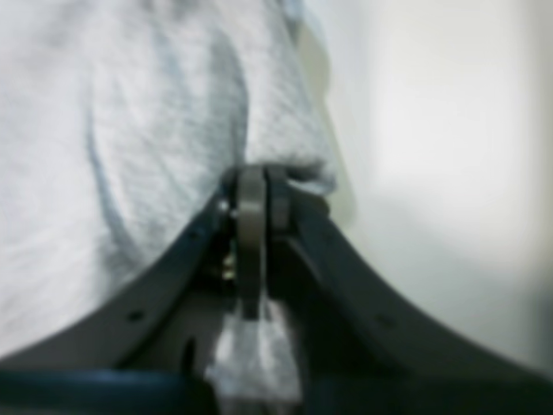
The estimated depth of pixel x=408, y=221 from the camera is 12 centimeters.
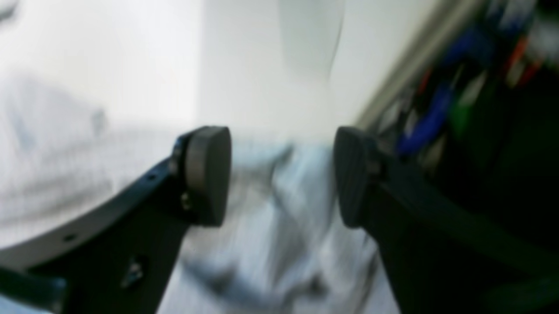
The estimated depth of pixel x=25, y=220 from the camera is 25 centimeters.
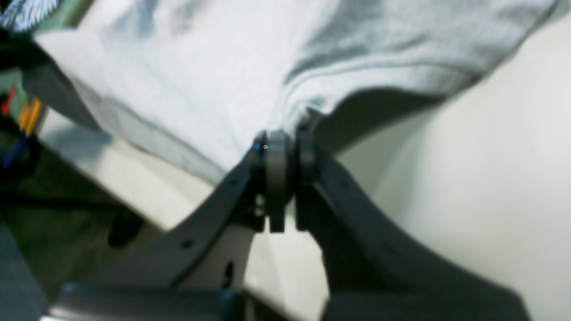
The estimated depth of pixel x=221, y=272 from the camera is 7 centimeters.
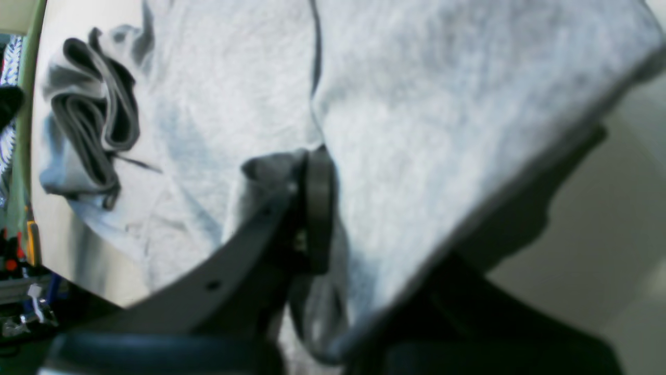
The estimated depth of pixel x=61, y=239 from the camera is 37 centimeters.
